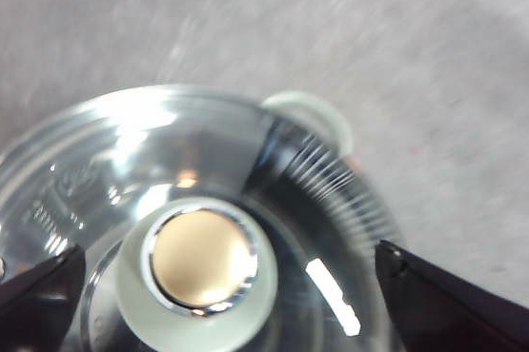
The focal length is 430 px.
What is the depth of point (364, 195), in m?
0.260
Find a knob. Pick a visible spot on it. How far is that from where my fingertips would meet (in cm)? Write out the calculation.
Where the fingertips would meet: at (230, 257), depth ≈ 13.3 cm
Knob: at (202, 274), depth ≈ 16.8 cm
Forward = object depth - fingertip depth = 16.8 - 13.3 = 3.5 cm
Right of the fingertips ≈ -1.1 cm
Down from the fingertips ≈ 1.4 cm
Distance = √(forward² + right² + down²) = √(3.5² + (-1.1)² + 1.4²) = 3.9 cm
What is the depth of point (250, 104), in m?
0.279
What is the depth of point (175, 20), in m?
0.481
